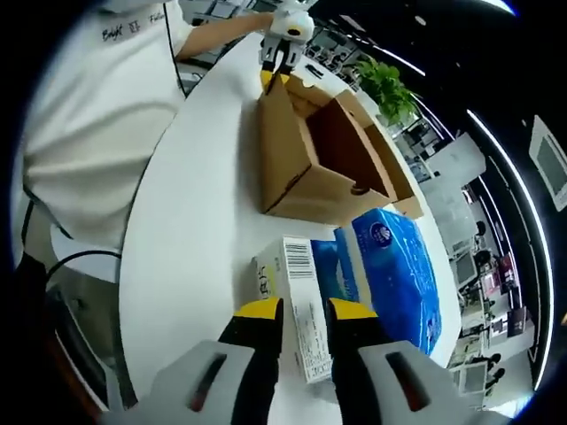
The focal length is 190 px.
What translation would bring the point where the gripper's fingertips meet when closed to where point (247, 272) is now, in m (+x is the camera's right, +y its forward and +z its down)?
(-0.062, 0.047, 0.001)

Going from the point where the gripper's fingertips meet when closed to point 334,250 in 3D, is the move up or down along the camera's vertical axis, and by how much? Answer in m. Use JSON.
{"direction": "up", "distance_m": 0.022}

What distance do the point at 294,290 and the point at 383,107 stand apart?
0.85 metres

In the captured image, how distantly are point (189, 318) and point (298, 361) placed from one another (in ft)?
0.31

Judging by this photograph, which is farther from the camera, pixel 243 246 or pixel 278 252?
pixel 243 246

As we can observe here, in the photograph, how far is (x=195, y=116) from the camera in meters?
0.22

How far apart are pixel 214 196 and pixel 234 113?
0.593 feet

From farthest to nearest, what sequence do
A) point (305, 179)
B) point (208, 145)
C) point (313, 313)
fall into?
1. point (208, 145)
2. point (305, 179)
3. point (313, 313)

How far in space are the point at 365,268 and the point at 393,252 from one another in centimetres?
2.6

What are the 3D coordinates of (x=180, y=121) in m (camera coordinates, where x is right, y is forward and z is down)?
(-0.170, 0.202, -0.135)

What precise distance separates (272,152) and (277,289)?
0.17 metres

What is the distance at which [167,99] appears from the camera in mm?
187

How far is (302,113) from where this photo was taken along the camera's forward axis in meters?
0.40

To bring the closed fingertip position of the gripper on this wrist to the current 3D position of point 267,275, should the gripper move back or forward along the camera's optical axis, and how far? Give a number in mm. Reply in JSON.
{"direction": "forward", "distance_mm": 29}

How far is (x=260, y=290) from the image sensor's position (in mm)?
165

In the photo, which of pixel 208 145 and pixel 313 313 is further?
pixel 208 145

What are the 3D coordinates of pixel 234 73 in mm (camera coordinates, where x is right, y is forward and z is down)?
(-166, 356, -366)

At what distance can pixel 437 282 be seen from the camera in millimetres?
501

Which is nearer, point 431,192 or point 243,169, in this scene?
point 243,169

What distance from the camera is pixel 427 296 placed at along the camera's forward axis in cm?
10.7

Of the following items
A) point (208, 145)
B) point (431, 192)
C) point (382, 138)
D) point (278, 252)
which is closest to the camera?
point (278, 252)

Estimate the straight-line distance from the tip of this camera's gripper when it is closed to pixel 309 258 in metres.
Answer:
0.03

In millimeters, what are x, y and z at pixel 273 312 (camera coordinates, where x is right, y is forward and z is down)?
(-13, 88, 50)

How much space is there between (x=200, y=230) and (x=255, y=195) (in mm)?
85

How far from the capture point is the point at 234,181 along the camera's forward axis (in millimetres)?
217

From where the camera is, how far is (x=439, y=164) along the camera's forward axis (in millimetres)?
4242

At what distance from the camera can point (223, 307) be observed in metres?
0.14
